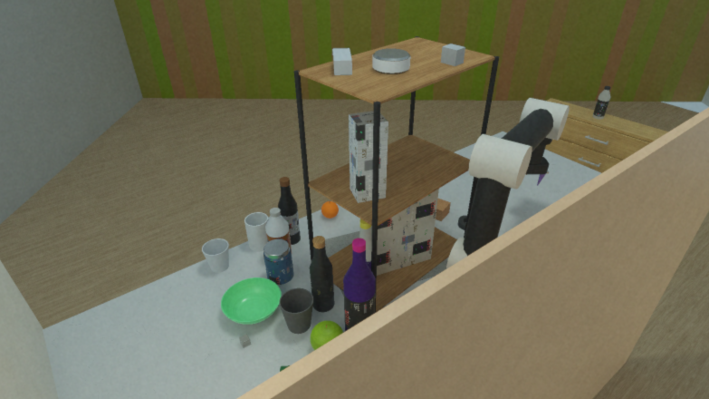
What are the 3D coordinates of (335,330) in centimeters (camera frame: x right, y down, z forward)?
(-4.6, 31.5, 106.6)

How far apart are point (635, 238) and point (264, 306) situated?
956 millimetres

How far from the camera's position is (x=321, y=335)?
1.05 m

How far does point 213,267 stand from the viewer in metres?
1.32

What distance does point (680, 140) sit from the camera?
90.7cm

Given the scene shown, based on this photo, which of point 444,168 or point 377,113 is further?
point 444,168

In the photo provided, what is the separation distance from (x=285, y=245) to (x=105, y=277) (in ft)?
5.84

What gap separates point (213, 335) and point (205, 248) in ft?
0.93

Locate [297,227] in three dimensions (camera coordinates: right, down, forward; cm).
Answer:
(-18.2, 8.8, 141.9)

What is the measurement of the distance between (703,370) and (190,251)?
8.910 feet

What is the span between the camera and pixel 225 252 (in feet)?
4.28

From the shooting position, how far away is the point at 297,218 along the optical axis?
1405 millimetres

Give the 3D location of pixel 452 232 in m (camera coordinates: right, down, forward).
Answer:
(0.328, 0.111, 1.484)

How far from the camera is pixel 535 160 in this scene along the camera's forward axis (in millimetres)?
1412

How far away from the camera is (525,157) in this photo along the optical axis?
101.6 cm

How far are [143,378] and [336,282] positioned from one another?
536mm

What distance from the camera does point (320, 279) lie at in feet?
3.73

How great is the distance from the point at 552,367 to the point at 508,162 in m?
0.56

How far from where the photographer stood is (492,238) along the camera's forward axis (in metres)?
1.12
